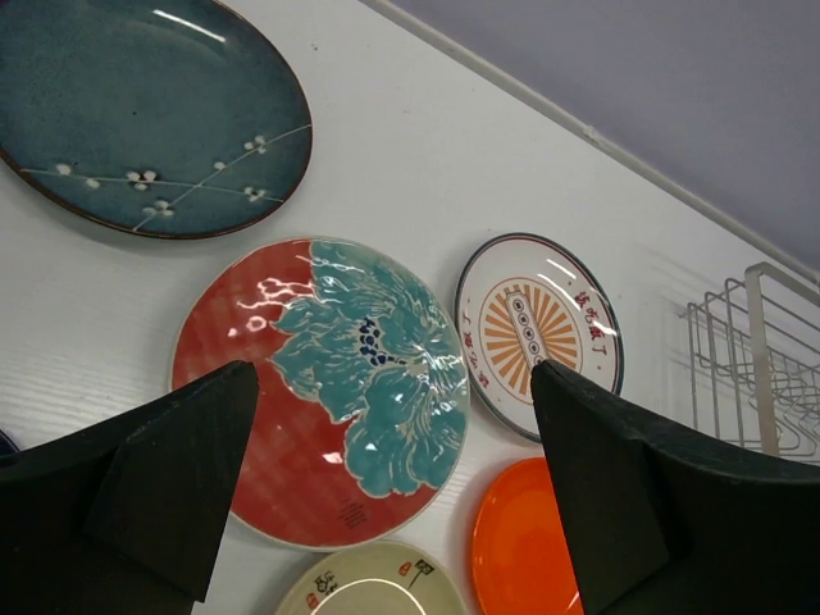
The way the orange-red plate at [522, 566] must go, vertically in the frame, to land at the cream plate at [531, 306] is up.
Horizontal direction the orange-red plate at [522, 566] must be moved in the image to align with the gripper: left.
Best lateral move for the gripper to line up with the cream plate at [531, 306]: right.
